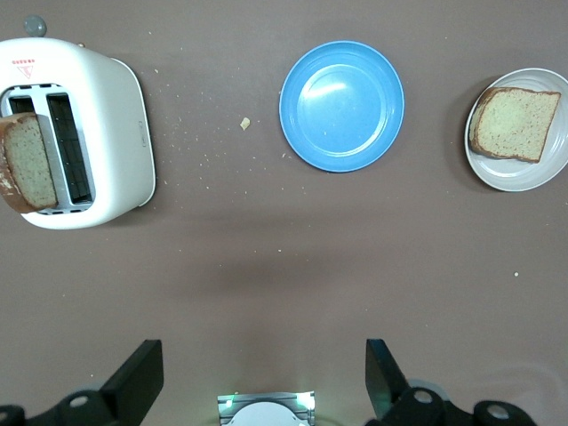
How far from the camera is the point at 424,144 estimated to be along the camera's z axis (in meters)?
0.585

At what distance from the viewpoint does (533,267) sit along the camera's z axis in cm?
64.5

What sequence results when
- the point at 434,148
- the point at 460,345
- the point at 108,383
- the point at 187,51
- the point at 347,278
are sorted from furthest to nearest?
the point at 460,345
the point at 347,278
the point at 434,148
the point at 187,51
the point at 108,383

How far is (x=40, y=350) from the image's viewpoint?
0.648m

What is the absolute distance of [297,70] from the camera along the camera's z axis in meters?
0.533

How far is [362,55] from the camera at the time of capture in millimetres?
534

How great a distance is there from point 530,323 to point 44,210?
0.853m

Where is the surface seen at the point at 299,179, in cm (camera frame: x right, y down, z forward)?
(2.6, -5.7, 58.9)

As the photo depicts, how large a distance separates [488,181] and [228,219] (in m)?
0.452

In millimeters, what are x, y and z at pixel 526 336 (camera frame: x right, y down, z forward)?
(488, 249, 680)

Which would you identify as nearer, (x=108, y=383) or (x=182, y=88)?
(x=108, y=383)

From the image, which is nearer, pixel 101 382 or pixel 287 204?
pixel 287 204

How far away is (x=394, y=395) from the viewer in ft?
0.368

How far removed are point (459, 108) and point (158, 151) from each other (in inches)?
19.93

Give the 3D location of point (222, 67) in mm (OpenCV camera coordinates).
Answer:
(-96, -229, 543)

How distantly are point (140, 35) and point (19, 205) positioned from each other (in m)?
0.316

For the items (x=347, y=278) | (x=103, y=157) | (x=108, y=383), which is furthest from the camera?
(x=347, y=278)

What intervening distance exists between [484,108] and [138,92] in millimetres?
539

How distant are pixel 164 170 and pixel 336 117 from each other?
11.67 inches

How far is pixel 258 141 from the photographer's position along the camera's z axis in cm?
57.2

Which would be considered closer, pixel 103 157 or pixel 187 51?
pixel 103 157

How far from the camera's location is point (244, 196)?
0.593 meters

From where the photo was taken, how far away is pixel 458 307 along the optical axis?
65.9cm
